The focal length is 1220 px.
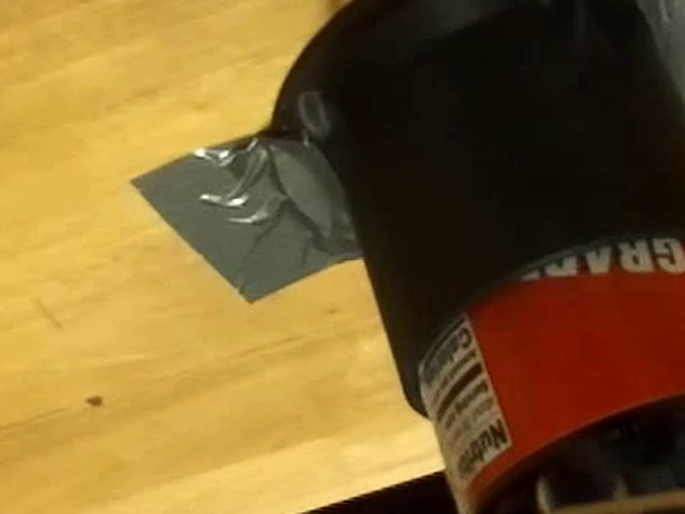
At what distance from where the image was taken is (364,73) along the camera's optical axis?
255 millimetres

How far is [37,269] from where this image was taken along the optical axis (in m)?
0.308

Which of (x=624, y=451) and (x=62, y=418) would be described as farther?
(x=62, y=418)

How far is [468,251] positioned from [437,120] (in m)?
0.028

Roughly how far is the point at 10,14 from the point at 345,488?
301 millimetres

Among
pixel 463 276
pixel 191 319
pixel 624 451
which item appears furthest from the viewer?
pixel 191 319

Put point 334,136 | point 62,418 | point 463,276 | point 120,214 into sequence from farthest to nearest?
point 62,418 → point 120,214 → point 334,136 → point 463,276

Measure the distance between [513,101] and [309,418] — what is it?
0.209 m

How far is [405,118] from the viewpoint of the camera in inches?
9.88

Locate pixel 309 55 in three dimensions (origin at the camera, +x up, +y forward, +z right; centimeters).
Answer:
(4.2, 26.1, -0.7)

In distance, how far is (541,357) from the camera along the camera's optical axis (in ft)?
0.733

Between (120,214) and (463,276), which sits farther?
(120,214)

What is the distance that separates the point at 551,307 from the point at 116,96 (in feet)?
0.331

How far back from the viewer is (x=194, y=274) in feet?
1.079

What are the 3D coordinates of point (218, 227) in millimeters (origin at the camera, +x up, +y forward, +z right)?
(7, 312, -31)

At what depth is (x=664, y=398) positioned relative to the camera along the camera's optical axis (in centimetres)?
21.5

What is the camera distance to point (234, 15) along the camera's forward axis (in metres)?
0.248

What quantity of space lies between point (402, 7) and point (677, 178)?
0.214 feet

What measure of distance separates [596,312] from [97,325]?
0.163 m

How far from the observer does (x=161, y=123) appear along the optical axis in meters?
0.270

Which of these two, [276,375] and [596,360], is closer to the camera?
[596,360]

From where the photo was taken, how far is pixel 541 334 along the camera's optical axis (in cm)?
22.5

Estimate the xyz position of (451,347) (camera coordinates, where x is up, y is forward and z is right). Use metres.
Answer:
(-0.018, 0.238, 0.022)
